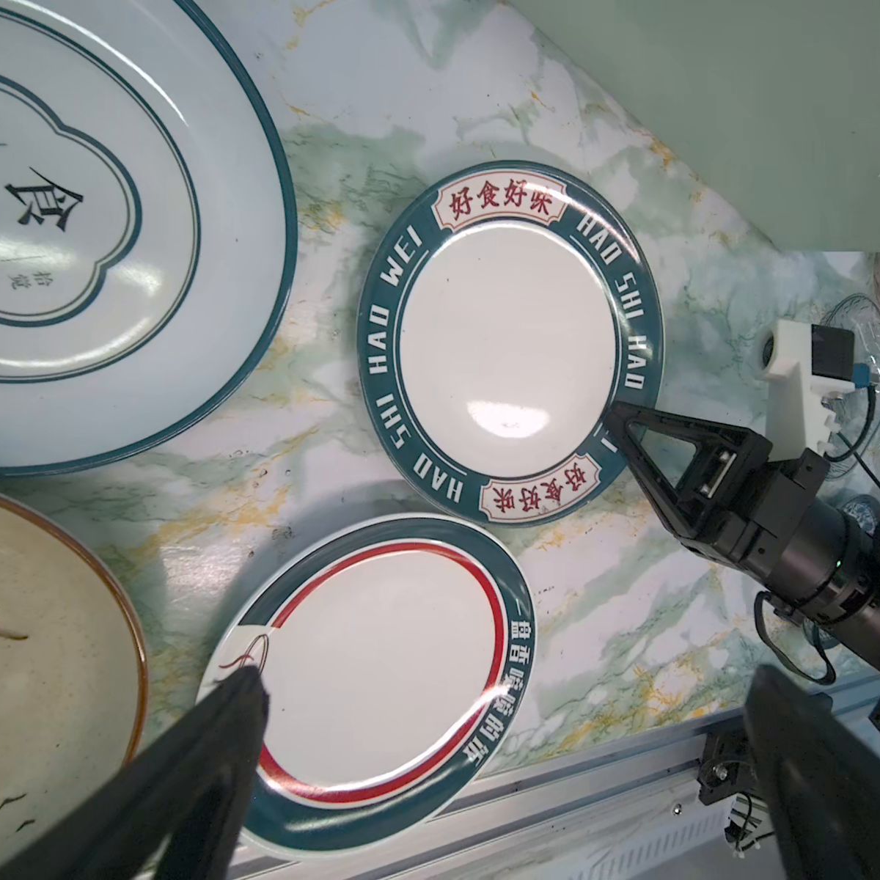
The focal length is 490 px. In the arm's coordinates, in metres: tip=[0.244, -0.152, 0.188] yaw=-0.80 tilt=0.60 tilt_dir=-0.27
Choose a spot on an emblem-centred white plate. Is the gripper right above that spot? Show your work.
Emblem-centred white plate: at (35, 218)
Spot straight below the gripper: (315, 466)
Error right in the picture ≈ -0.092 m
Error up in the picture ≈ 0.102 m
Picture right, in the arm's axes = (cos(yaw), sin(yaw)) = (cos(-0.80), sin(-0.80)) = (0.697, -0.717)
Picture up, in the arm's axes = (-sin(yaw), cos(yaw)) = (0.717, 0.697)
Move = error right · picture right + error up · picture up = -0.092 · (0.697, -0.717) + 0.102 · (0.717, 0.697) = (0.009, 0.137) m
Target = tip + move = (0.244, -0.152) + (0.009, 0.137) = (0.253, -0.015) m
Length of the move = √(0.009² + 0.137²) = 0.137 m
Lined up (within 0.02 m)? 0.137 ≥ 0.02, so no
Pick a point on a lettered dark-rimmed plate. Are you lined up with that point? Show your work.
Lettered dark-rimmed plate: at (509, 331)
Spot straight below the gripper: (315, 466)
Error right in the picture ≈ 0.109 m
Error up in the picture ≈ 0.060 m
Picture right, in the arm's axes = (cos(yaw), sin(yaw)) = (cos(-0.80), sin(-0.80)) = (0.697, -0.717)
Picture up, in the arm's axes = (-sin(yaw), cos(yaw)) = (0.717, 0.697)
Move = error right · picture right + error up · picture up = 0.109 · (0.697, -0.717) + 0.060 · (0.717, 0.697) = (0.119, -0.036) m
Target = tip + move = (0.244, -0.152) + (0.119, -0.036) = (0.363, -0.188) m
Length of the move = √(0.119² + (-0.036)²) = 0.124 m
Lined up (within 0.02 m)? 0.124 ≥ 0.02, so no
